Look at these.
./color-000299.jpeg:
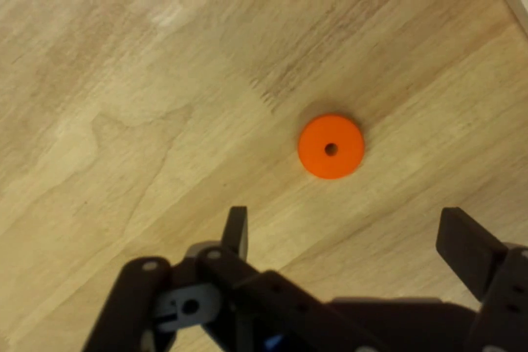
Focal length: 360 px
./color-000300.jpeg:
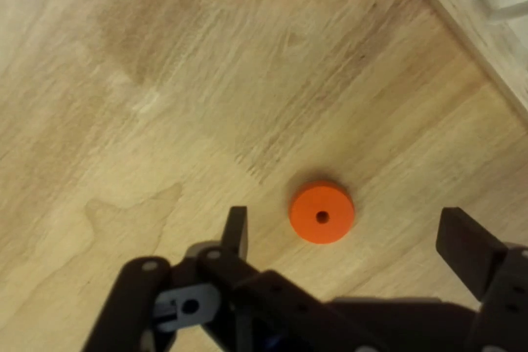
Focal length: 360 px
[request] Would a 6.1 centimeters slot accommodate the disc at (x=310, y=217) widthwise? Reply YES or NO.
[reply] YES
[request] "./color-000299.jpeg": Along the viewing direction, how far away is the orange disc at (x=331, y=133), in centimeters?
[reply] 19.4 centimeters
